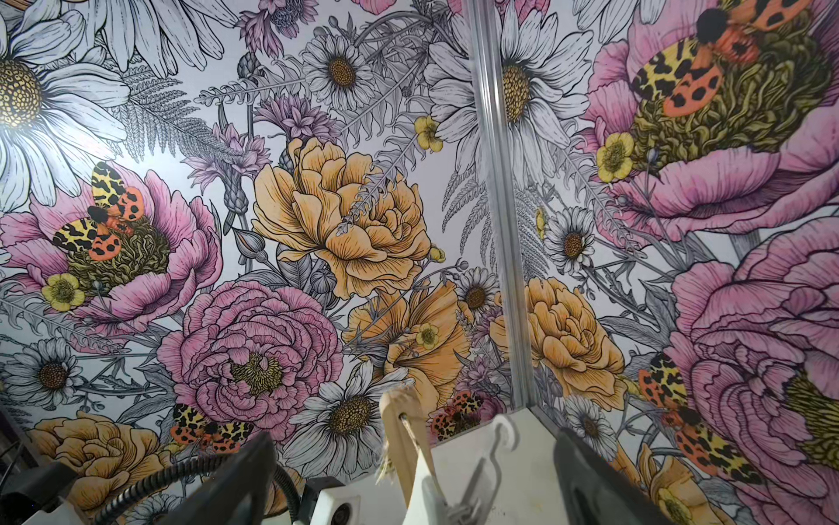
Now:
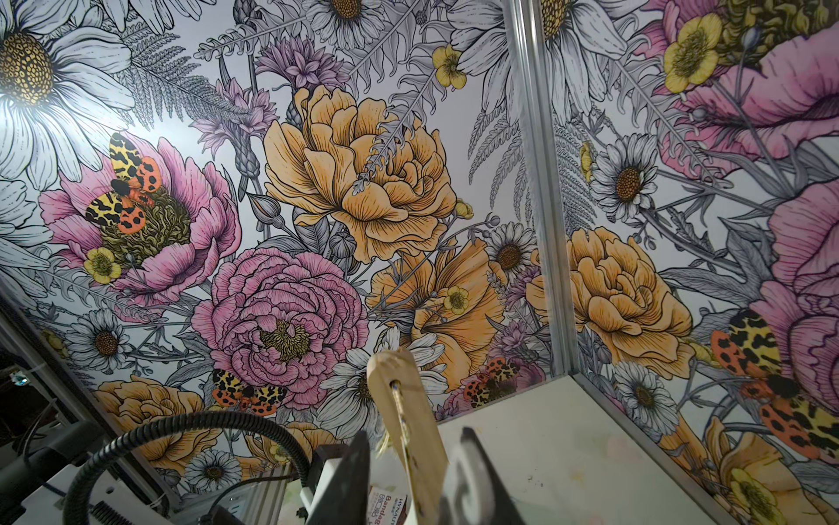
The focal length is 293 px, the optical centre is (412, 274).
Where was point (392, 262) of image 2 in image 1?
[370, 299]
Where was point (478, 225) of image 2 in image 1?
[449, 269]
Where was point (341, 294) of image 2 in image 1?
[318, 328]
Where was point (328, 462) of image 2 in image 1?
[323, 493]
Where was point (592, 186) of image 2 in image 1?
[545, 242]
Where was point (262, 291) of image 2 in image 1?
[237, 323]
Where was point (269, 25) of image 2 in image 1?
[270, 82]
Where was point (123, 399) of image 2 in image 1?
[62, 439]
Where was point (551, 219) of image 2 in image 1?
[511, 266]
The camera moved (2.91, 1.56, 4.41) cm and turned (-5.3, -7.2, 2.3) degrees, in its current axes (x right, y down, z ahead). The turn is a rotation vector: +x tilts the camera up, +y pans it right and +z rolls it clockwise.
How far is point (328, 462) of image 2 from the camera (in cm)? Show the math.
Same point in image 1: (323, 493)
Lens distortion: small, but non-square pixels can throw off triangulation
Estimated depth ≈ 21.8 cm
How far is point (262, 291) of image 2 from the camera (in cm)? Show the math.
Same point in image 1: (237, 323)
Lens distortion: small
Corrected for the turn = (237, 323) rotated by (5.3, 7.2, -2.3) degrees = (287, 299)
Parallax in x = 287 - 262 = 25 px
Pixels from centre = 287 - 412 = -125 px
Depth = (focal length · move right - pixels from centre · move ahead) / parallax = (293 · 2.91 - (-125) · 4.41) / 25 = (852.63 - (-551.25)) / 25 = 1403.88 / 25 = 56.2 cm
